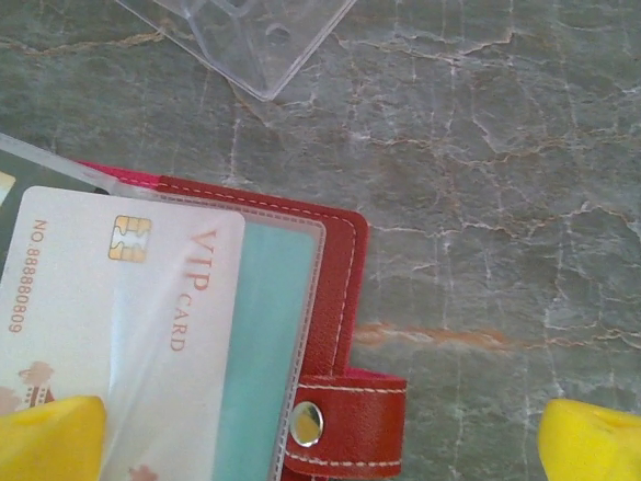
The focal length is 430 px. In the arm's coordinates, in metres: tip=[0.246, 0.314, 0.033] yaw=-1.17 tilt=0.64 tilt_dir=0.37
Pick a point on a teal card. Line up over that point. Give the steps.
Teal card: at (267, 363)
Spot straight below the gripper: (325, 418)
Offset right in the image ≈ -0.013 m
Offset up in the image ≈ 0.012 m
Image right, in the arm's axes = (cos(yaw), sin(yaw)) = (cos(-1.17), sin(-1.17)) = (0.390, -0.921)
Image up, in the arm's axes = (-sin(yaw), cos(yaw)) = (0.921, 0.390)
Move = offset right * image right + offset up * image up = -0.013 * (0.390, -0.921) + 0.012 * (0.921, 0.390) = (0.006, 0.017) m
New position = tip + move = (0.246, 0.314) + (0.006, 0.017) = (0.252, 0.331) m
Length of the move = sqrt(0.006^2 + 0.017^2) = 0.018 m
Lined up already (within 0.02 m)? 0.018 < 0.02, so yes
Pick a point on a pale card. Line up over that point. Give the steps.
Pale card: at (102, 330)
Spot straight below the gripper: (325, 418)
Offset right in the image ≈ -0.051 m
Offset up in the image ≈ 0.020 m
Image right, in the arm's axes = (cos(yaw), sin(yaw)) = (cos(-1.17), sin(-1.17)) = (0.390, -0.921)
Image up, in the arm's axes = (-sin(yaw), cos(yaw)) = (0.921, 0.390)
Move = offset right * image right + offset up * image up = -0.051 * (0.390, -0.921) + 0.020 * (0.921, 0.390) = (-0.001, 0.055) m
New position = tip + move = (0.246, 0.314) + (-0.001, 0.055) = (0.245, 0.369) m
Length of the move = sqrt((-0.001)^2 + 0.055^2) = 0.055 m
Lined up already (within 0.02 m)? 0.055 >= 0.02, so no
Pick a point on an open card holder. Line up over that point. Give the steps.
Open card holder: at (339, 287)
Spot straight below the gripper: (325, 418)
Offset right in the image ≈ 0.004 m
Offset up in the image ≈ 0.031 m
Image right, in the arm's axes = (cos(yaw), sin(yaw)) = (cos(-1.17), sin(-1.17)) = (0.390, -0.921)
Image up, in the arm's axes = (-sin(yaw), cos(yaw)) = (0.921, 0.390)
Move = offset right * image right + offset up * image up = 0.004 * (0.390, -0.921) + 0.031 * (0.921, 0.390) = (0.030, 0.008) m
New position = tip + move = (0.246, 0.314) + (0.030, 0.008) = (0.276, 0.322) m
Length of the move = sqrt(0.030^2 + 0.008^2) = 0.031 m
Lined up already (within 0.02 m)? 0.031 >= 0.02, so no
